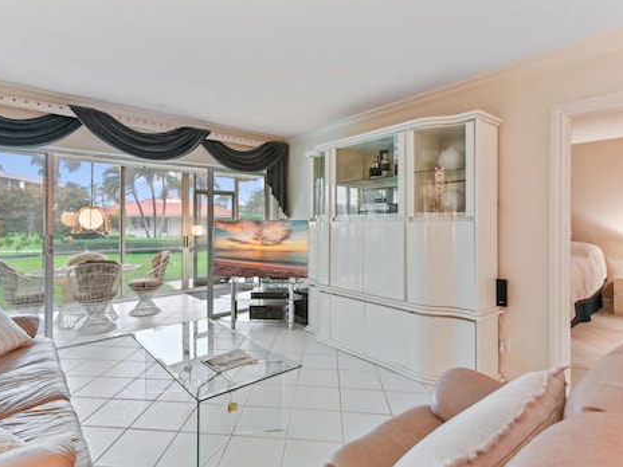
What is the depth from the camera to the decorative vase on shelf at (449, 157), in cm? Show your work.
Edges: (437, 158), (464, 158)
Actual span across the view ≈ 21.5 cm
Span in the image = 464 - 437 = 27 px
Focal length ≈ 360 px
Distance = focal length · actual span / span in the image = 360 · 21.5 / 27 = 286.7 cm
